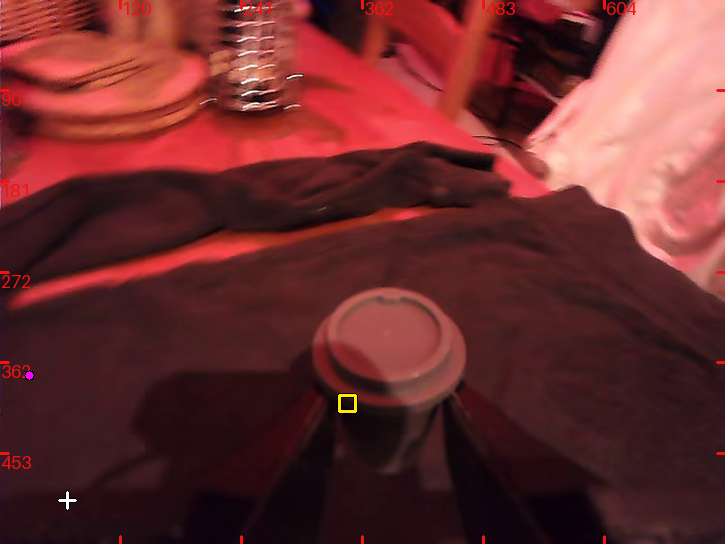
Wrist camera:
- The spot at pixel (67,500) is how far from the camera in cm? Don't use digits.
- Twenty-one centimetres
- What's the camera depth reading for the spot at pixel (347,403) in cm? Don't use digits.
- Ten centimetres
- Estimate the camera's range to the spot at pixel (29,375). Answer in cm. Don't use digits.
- Twenty-six centimetres
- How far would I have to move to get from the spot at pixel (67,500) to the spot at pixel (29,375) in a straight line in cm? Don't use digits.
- Eight centimetres
